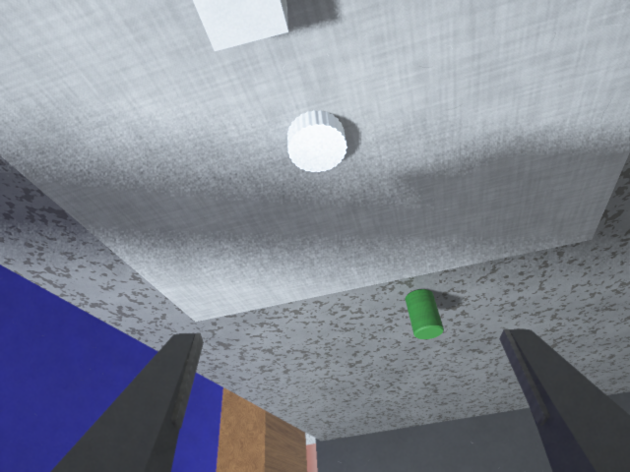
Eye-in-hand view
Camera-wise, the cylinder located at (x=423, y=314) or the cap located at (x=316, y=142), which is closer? Pretty sure it's the cap.
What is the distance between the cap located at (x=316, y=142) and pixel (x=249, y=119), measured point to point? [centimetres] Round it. I get 4 centimetres.
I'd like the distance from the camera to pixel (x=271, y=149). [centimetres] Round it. Close to 22 centimetres.
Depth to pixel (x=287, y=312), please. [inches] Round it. The depth is 14 inches.
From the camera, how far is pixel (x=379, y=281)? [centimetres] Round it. Estimated at 33 centimetres.
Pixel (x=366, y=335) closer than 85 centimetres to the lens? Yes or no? Yes
